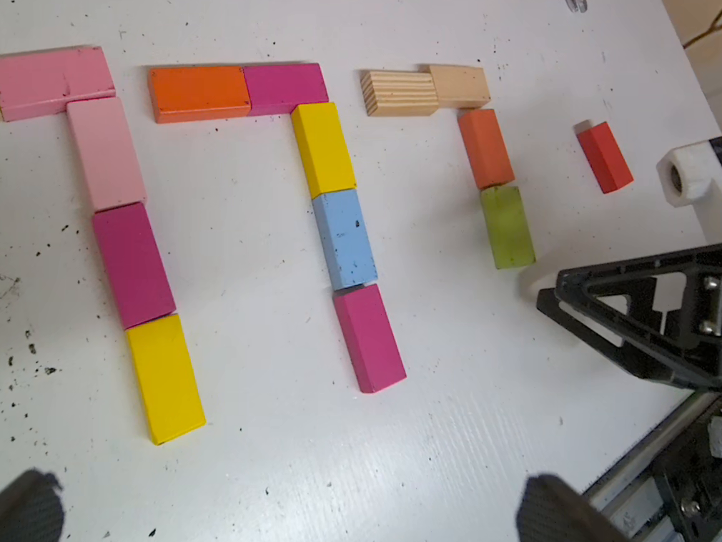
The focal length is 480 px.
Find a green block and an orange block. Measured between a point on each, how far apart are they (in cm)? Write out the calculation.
Green block: pixel (507, 228), depth ≈ 38.7 cm
Orange block: pixel (485, 147), depth ≈ 39.2 cm
Gap across the image ≈ 6.4 cm
Depth gap = 39.2 - 38.7 = 0.5 cm
Distance = √(gap across the image² + depth gap²) = √(6.4² + 0.5²) = 6.4 cm
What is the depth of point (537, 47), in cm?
46.9
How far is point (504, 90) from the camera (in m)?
0.435
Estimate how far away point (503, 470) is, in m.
0.335
